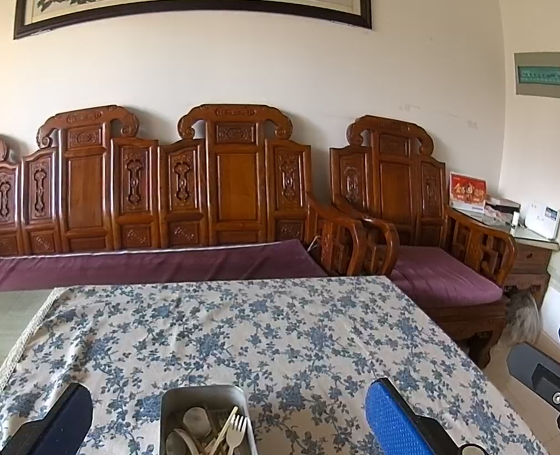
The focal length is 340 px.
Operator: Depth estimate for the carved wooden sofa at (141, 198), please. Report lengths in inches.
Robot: 57.4
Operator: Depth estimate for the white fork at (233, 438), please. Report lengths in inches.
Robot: 16.0
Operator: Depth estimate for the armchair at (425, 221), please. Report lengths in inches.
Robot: 68.9
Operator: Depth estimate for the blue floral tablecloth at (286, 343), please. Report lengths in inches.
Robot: 26.3
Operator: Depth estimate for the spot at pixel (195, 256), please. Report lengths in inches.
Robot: 54.6
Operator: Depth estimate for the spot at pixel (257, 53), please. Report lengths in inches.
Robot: 59.0
